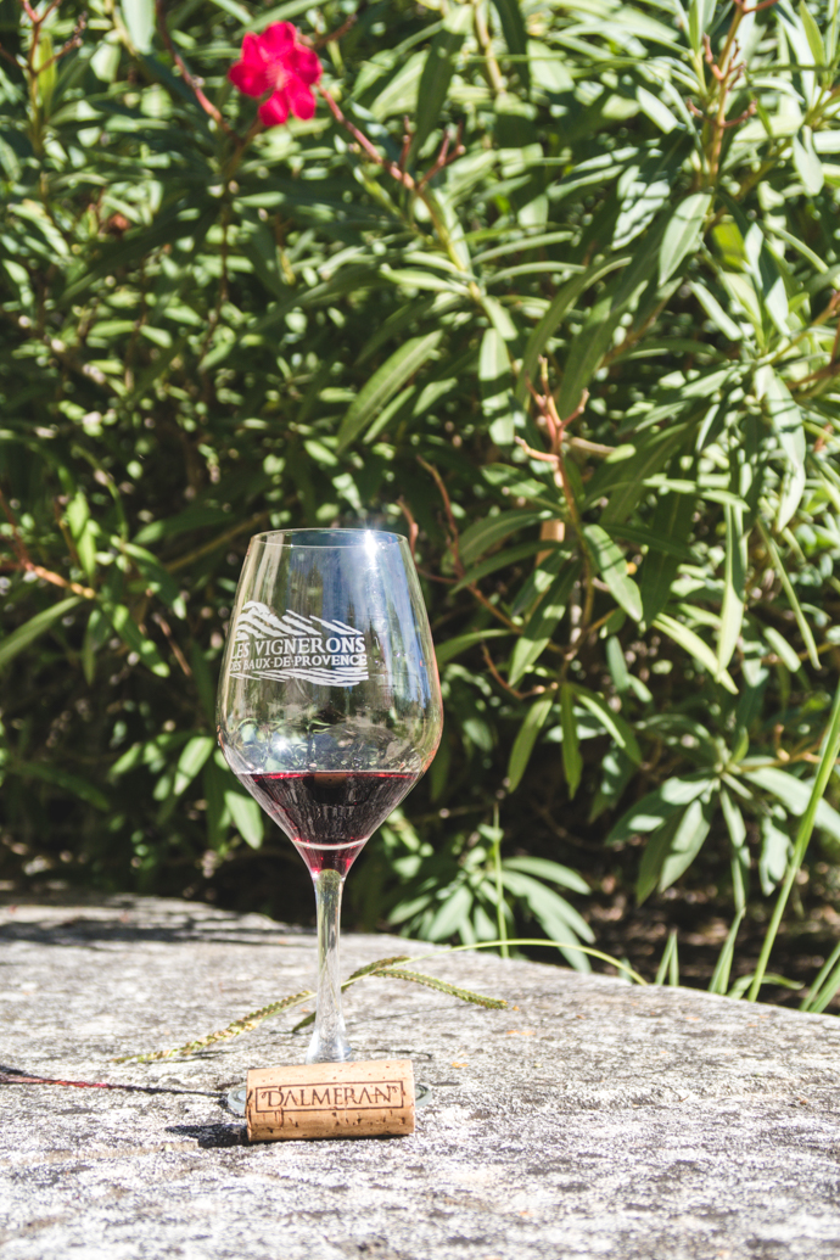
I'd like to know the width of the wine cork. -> 22 mm
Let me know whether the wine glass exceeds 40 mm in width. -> Yes
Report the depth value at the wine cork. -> 500 mm
